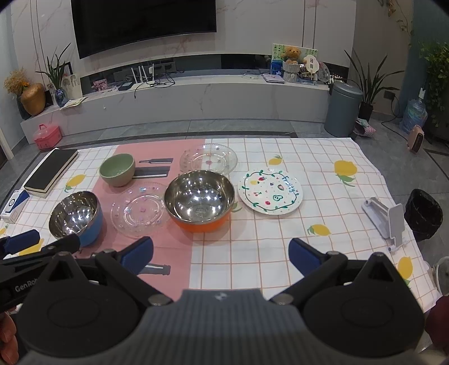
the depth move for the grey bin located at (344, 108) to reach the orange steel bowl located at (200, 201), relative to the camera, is closer
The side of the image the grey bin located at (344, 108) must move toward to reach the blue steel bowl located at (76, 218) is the left.
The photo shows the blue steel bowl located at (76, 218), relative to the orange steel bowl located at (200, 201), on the left.
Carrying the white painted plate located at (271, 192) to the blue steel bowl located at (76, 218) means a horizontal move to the left in the frame.
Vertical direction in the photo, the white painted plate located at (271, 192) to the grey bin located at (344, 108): up.
